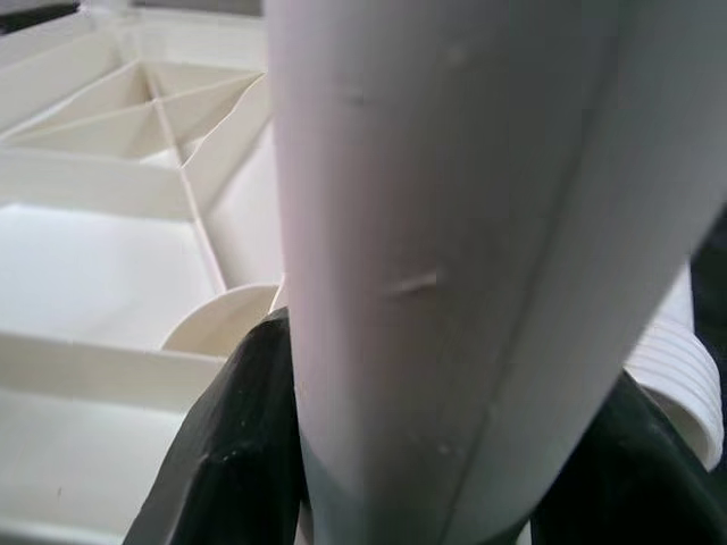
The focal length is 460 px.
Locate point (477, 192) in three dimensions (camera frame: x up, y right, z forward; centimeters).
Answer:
(0.7, 1.1, 4.5)

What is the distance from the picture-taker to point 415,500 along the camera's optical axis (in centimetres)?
5.6

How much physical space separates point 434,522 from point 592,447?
2.3 cm

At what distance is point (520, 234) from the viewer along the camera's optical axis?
1.86 inches

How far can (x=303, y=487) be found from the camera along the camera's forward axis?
0.064 m

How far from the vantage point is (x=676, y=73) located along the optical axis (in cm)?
4.1

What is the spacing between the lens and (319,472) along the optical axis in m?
0.061

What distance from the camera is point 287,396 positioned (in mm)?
61

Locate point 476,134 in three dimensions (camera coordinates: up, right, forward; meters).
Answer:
(0.012, 0.010, 0.043)

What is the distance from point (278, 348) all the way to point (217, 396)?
0.011 metres

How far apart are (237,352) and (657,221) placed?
0.058 m

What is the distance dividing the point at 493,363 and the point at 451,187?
0.023 metres

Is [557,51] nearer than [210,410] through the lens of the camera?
Yes

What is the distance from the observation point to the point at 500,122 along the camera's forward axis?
42mm

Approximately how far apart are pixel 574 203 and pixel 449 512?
0.132 ft

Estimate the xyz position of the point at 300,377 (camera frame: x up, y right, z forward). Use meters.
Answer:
(-0.014, -0.009, 0.059)

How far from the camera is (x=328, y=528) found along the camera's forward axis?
2.55 inches

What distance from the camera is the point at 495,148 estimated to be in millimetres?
43
